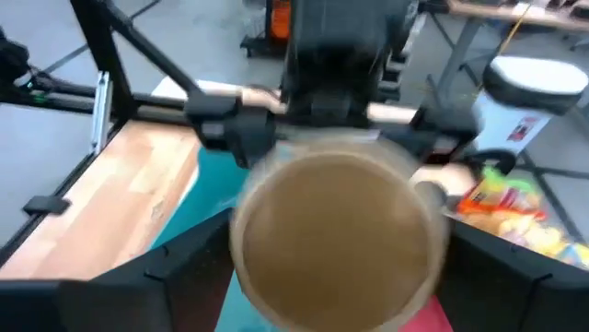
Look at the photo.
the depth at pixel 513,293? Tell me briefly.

I'd say 62 millimetres.

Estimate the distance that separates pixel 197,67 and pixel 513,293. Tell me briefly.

~2581 millimetres

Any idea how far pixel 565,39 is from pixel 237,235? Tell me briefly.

About 4493 millimetres.

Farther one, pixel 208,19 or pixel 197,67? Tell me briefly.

I'd go with pixel 208,19.

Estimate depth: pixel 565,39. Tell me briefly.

That's 3186 millimetres.

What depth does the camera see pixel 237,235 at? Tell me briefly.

86 millimetres.

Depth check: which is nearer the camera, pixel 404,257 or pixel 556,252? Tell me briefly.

Pretty sure it's pixel 404,257.

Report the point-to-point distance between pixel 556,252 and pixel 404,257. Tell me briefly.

Somewhere around 328 millimetres.

